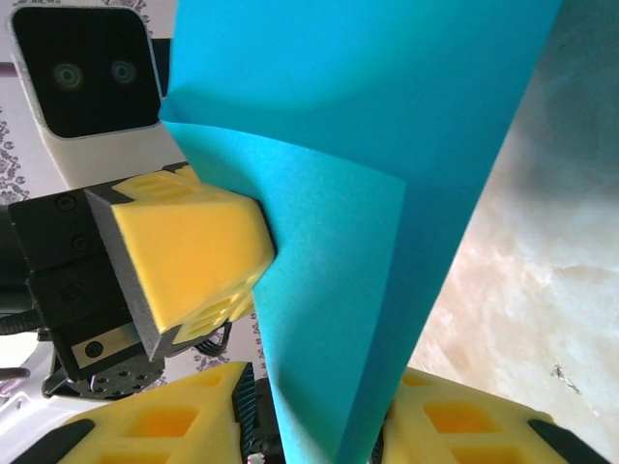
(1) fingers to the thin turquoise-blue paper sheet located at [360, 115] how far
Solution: approximately 6.4 centimeters
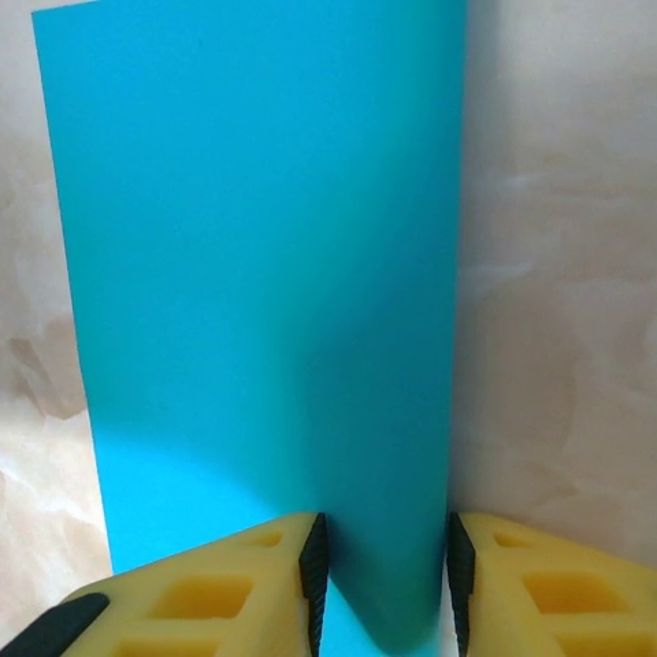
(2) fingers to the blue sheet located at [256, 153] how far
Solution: approximately 6.9 centimeters
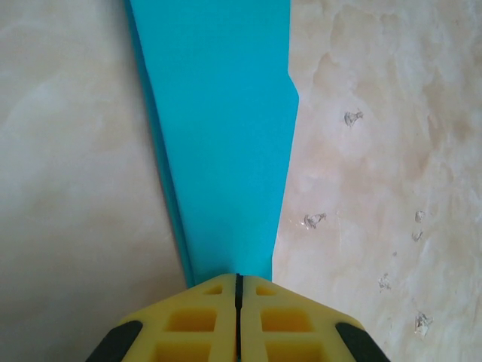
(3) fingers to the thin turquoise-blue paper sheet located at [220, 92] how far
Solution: approximately 6.5 centimeters
